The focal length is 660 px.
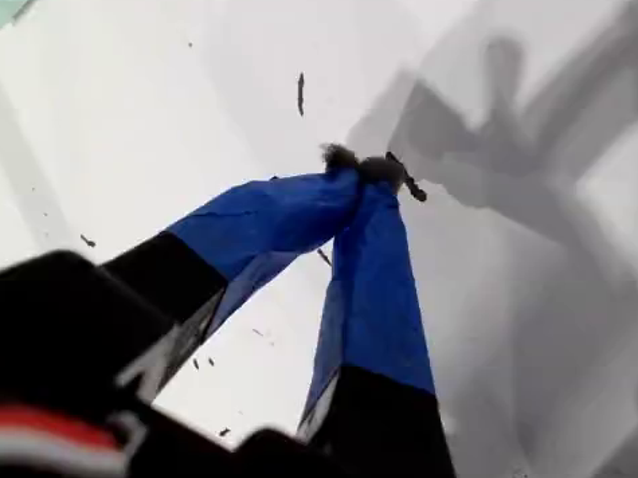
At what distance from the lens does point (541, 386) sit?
0.597 ft

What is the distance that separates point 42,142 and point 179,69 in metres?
0.114

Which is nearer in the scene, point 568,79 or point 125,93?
point 568,79

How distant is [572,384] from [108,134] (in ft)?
0.685

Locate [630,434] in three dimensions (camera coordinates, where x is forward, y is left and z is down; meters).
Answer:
(0.169, -0.081, 0.051)

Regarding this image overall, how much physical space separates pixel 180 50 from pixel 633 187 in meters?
0.162

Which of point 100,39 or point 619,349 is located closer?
point 619,349

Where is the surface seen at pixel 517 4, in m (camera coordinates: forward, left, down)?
(0.160, -0.049, -0.057)

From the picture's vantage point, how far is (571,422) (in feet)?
0.587

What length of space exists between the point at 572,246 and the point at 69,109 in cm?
22.8

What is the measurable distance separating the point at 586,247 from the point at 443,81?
0.189ft

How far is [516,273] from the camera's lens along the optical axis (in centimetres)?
17.8

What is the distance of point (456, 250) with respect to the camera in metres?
0.189

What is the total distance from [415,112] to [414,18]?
0.025 meters

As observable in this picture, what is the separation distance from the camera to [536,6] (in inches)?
6.20

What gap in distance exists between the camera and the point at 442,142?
182 millimetres

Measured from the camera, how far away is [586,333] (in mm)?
170

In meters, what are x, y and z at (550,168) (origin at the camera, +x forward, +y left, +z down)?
(0.165, -0.058, -0.018)

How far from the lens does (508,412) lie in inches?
7.52

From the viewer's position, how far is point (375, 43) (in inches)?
7.41
